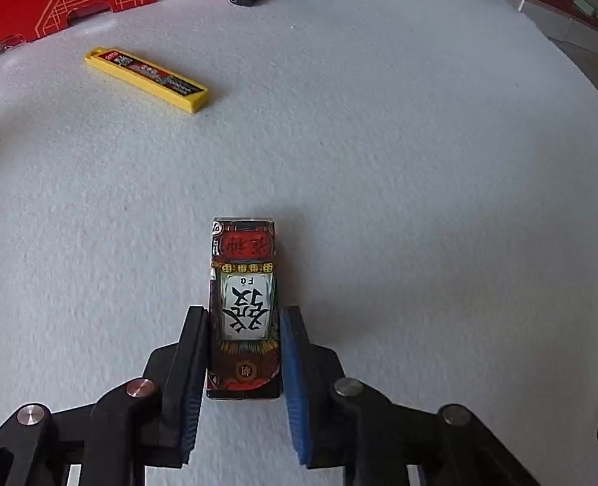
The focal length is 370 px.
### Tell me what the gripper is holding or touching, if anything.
A small dark red and brown printed box with a white label is between the gripper's fingers.

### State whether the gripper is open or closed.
The gripper is partly open, with its two fingers on either side of an object.

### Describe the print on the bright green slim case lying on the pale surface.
The slim case is yellow, not green, and it has a dark label with red and light print.

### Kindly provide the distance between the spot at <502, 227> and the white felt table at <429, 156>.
53 mm

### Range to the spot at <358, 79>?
203 mm

